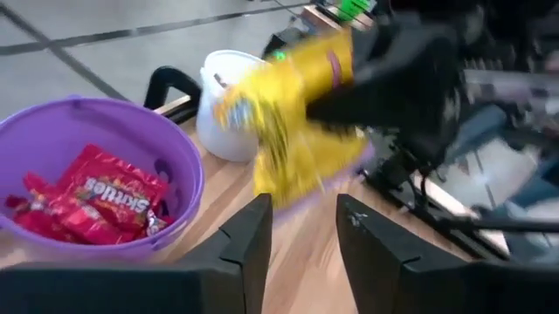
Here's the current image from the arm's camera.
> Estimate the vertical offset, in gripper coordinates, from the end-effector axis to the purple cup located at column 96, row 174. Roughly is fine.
down by 5 centimeters
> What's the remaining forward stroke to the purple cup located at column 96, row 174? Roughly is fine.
around 14 centimeters
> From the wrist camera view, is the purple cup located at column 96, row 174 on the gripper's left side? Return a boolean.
true
